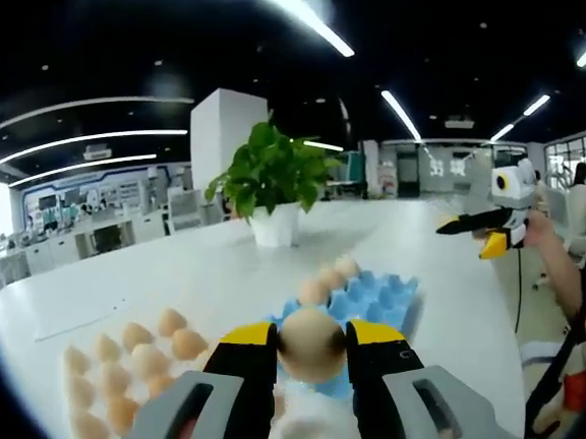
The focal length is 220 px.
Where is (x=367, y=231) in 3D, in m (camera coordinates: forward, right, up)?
(0.727, 0.262, -0.041)

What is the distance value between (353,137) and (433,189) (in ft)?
15.219

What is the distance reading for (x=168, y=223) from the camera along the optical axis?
93.47 inches

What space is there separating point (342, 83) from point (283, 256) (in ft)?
12.409

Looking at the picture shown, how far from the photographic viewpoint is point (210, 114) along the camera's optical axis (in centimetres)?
306.4

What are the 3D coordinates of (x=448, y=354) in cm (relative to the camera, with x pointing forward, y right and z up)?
(15.7, 16.9, -15.1)

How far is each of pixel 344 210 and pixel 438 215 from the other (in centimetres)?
52.8

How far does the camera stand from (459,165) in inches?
171.57

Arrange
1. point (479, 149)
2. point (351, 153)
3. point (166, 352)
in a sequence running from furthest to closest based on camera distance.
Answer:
point (479, 149) > point (351, 153) > point (166, 352)

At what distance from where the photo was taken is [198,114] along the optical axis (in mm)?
3308

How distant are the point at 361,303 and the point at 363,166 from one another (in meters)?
1.606

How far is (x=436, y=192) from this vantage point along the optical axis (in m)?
4.860

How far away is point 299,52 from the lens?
233.2 centimetres

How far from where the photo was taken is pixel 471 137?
12.980 ft

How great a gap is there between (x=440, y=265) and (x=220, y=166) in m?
3.161

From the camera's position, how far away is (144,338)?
0.173m

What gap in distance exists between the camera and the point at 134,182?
462.4cm

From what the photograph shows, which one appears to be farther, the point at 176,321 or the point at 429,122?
the point at 429,122

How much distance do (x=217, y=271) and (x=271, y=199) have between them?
220 millimetres

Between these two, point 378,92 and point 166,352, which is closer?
point 166,352

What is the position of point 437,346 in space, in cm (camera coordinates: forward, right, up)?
(17.6, 16.5, -14.8)

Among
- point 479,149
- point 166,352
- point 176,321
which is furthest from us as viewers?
point 479,149

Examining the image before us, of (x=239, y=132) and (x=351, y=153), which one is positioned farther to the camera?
(x=239, y=132)
